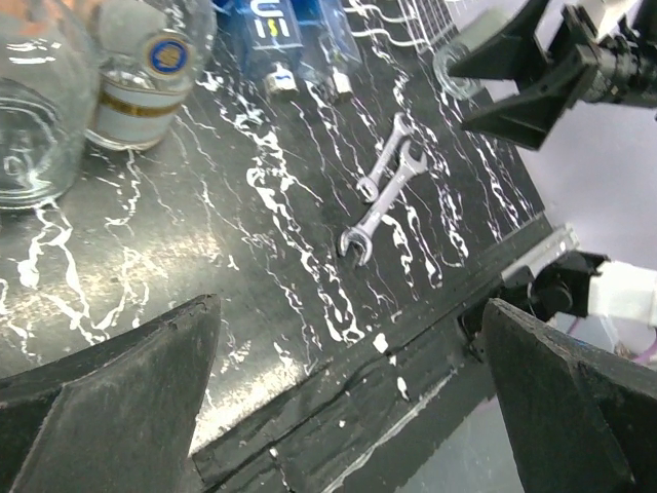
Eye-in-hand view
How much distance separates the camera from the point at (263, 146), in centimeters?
Estimated at 49.2 centimeters.
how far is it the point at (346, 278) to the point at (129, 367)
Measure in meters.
Estimated: 0.414 meters.
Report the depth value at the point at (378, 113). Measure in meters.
It's about 0.610 meters away.
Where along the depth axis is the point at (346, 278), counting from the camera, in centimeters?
It's 50.1 centimeters away.
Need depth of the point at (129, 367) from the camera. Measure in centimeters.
Its depth is about 9.2 centimeters.
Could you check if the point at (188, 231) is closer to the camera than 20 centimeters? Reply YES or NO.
NO
